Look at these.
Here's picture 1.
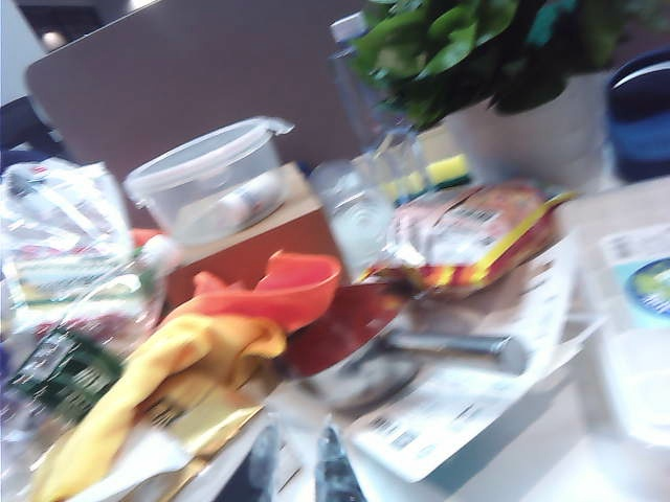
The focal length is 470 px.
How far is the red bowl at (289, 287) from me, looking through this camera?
Roughly 38.4 centimeters.

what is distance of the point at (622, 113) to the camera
Roughly 53.6 centimeters.

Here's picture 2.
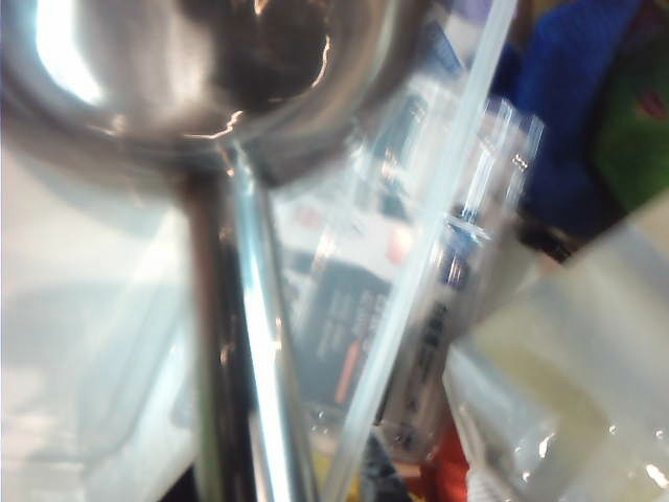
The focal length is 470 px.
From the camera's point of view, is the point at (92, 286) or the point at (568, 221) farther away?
The point at (568, 221).

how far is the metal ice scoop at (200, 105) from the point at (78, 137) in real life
Roughly 3.8 centimeters.

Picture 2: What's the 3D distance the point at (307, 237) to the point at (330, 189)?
Roughly 2.1 centimeters.

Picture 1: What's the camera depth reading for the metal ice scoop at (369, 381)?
Roughly 30.4 centimeters.

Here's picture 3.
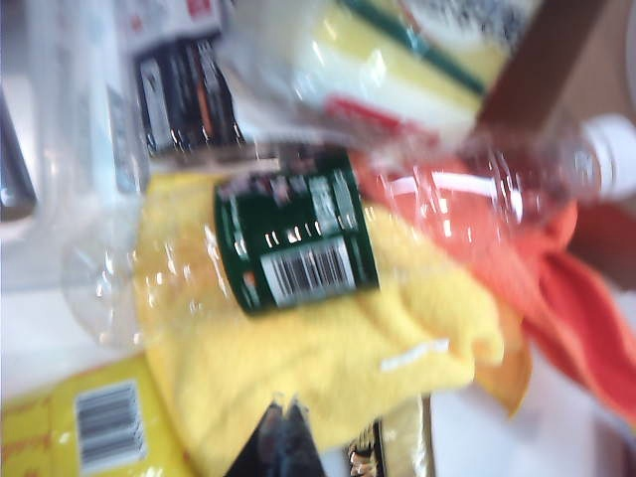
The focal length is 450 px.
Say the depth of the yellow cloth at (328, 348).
Roughly 20.7 centimeters.

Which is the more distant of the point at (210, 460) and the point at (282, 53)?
The point at (210, 460).

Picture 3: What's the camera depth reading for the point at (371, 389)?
Roughly 20.2 centimeters.

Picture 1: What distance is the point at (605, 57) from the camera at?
Roughly 32.8 centimeters.

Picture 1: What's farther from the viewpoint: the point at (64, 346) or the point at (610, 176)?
The point at (610, 176).

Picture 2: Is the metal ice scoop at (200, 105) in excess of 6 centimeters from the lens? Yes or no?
Yes.

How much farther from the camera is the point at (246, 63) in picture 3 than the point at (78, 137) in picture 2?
2.4 centimeters.

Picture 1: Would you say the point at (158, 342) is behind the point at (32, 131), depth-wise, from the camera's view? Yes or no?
No.

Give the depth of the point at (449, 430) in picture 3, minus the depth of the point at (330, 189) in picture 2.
10.5 centimeters.

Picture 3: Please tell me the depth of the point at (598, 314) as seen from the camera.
Roughly 24.3 centimeters.

